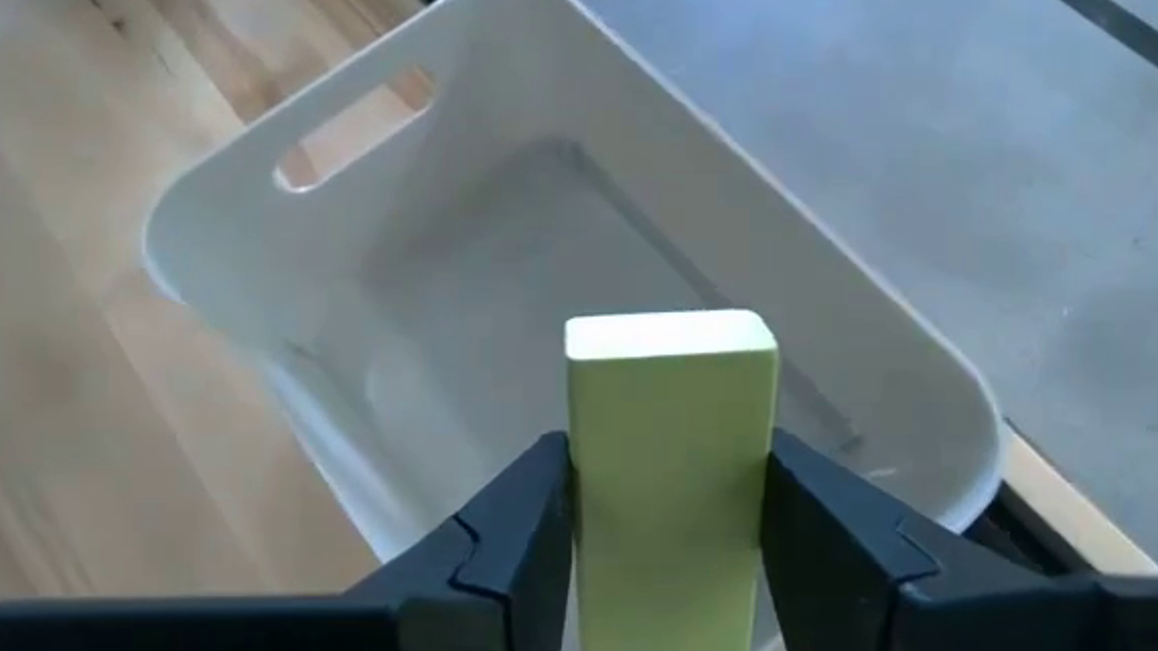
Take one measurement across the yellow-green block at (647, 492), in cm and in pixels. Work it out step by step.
True size ≈ 2.7 cm
Endpoints: (579, 496), (761, 488)
Size in the image = √((761 - 579)² + (496 - 488)²) = 182 px
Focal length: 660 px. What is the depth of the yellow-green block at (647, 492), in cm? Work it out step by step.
Distance from the camera = focal length · true size / size in the image = 660 · 2.7 / 182 = 9.8 cm
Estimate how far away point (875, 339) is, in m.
0.173
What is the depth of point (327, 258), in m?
0.234
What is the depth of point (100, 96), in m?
0.289
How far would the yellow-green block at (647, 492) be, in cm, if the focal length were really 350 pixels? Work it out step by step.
Distance from the camera = focal length · true size / size in the image = 350 · 2.7 / 182 = 5.2 cm
